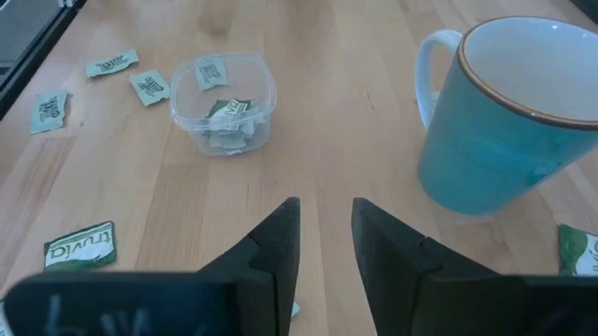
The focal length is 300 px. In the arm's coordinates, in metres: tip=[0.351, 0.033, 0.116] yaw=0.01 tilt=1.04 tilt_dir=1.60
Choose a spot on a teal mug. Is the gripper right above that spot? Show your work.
Teal mug: pixel (509, 119)
Where the gripper would land: (321, 307)
Offset right in the image: about 0.098 m
Offset up in the image: about 0.062 m
Image right, in the arm's axes = (cos(yaw), sin(yaw)) = (cos(0.01), sin(0.01)) = (1.000, 0.010)
Image up, in the arm's axes = (-sin(yaw), cos(yaw)) = (-0.010, 1.000)
Move = offset right * image right + offset up * image up = 0.098 * (1.000, 0.010) + 0.062 * (-0.010, 1.000) = (0.097, 0.063) m
New position = tip + move = (0.351, 0.033) + (0.097, 0.063) = (0.448, 0.096) m
Length of the move = sqrt(0.097^2 + 0.063^2) = 0.116 m
Lined up (within 0.02 m)? 0.116 >= 0.02, so no
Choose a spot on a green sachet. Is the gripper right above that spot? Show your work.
Green sachet: pixel (84, 250)
Where the gripper would land: (321, 307)
Offset right in the image: about -0.179 m
Offset up in the image: about 0.039 m
Image right, in the arm's axes = (cos(yaw), sin(yaw)) = (cos(0.01), sin(0.01)) = (1.000, 0.010)
Image up, in the arm's axes = (-sin(yaw), cos(yaw)) = (-0.010, 1.000)
Move = offset right * image right + offset up * image up = -0.179 * (1.000, 0.010) + 0.039 * (-0.010, 1.000) = (-0.179, 0.037) m
New position = tip + move = (0.351, 0.033) + (-0.179, 0.037) = (0.172, 0.070) m
Length of the move = sqrt((-0.179)^2 + 0.037^2) = 0.183 m
Lined up (within 0.02 m)? 0.183 >= 0.02, so no
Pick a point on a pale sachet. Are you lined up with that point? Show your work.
Pale sachet: pixel (105, 66)
Where the gripper would land: (321, 307)
Offset right in the image: about -0.251 m
Offset up in the image: about 0.269 m
Image right, in the arm's axes = (cos(yaw), sin(yaw)) = (cos(0.01), sin(0.01)) = (1.000, 0.010)
Image up, in the arm's axes = (-sin(yaw), cos(yaw)) = (-0.010, 1.000)
Move = offset right * image right + offset up * image up = -0.251 * (1.000, 0.010) + 0.269 * (-0.010, 1.000) = (-0.254, 0.266) m
New position = tip + move = (0.351, 0.033) + (-0.254, 0.266) = (0.097, 0.299) m
Length of the move = sqrt((-0.254)^2 + 0.266^2) = 0.368 m
Lined up (within 0.02 m)? 0.368 >= 0.02, so no
